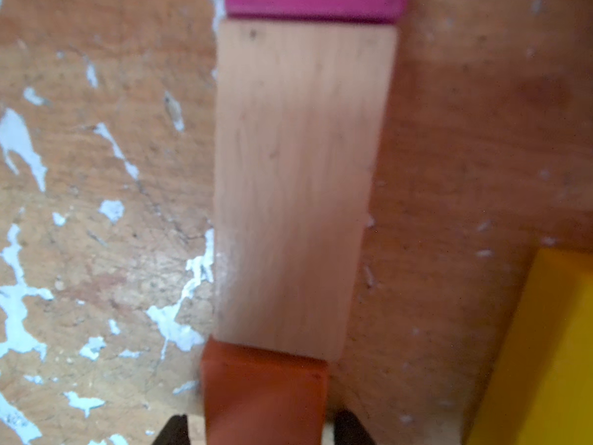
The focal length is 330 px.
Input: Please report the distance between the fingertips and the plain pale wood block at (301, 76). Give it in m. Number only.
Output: 0.086
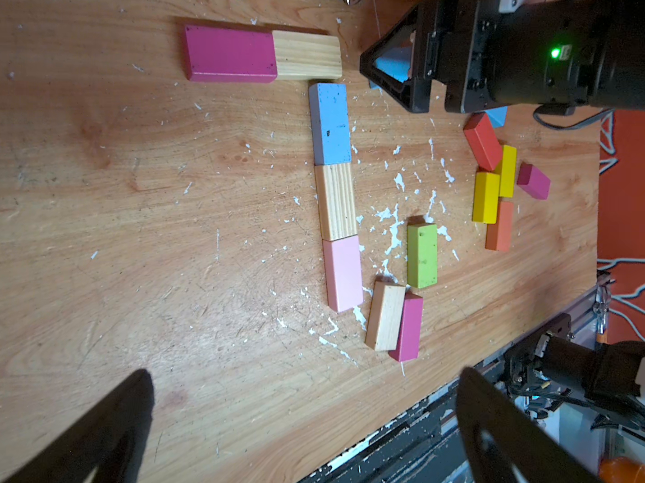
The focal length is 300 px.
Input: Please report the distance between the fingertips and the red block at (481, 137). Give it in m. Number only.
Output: 0.351
